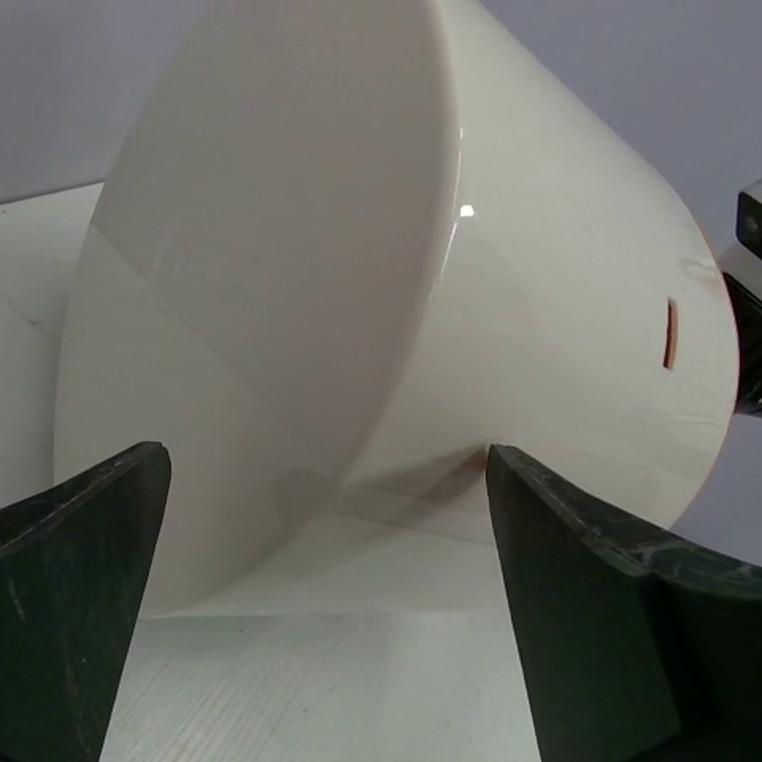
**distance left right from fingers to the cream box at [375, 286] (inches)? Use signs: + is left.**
-0.4

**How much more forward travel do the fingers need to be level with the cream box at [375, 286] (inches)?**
0.7

